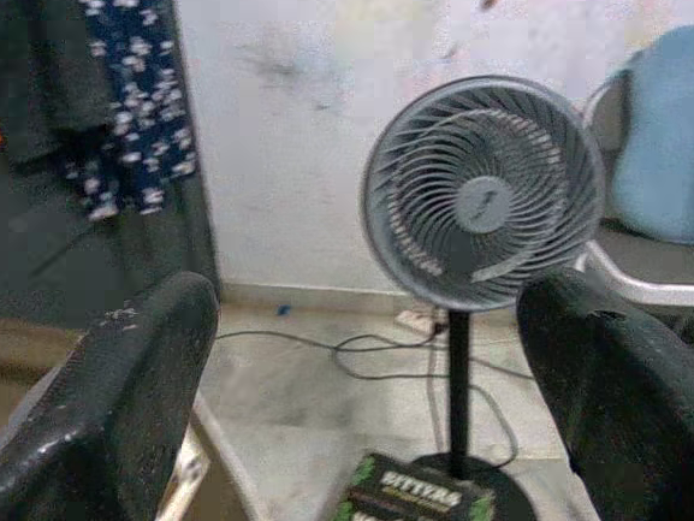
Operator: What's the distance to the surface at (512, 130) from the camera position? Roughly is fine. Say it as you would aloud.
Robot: twenty-one inches
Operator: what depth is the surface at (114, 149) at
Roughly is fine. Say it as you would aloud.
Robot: thirty-two inches
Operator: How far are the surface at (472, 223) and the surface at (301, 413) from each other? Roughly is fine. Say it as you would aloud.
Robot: twenty-nine inches
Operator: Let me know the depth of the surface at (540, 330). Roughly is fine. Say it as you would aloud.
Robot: four inches
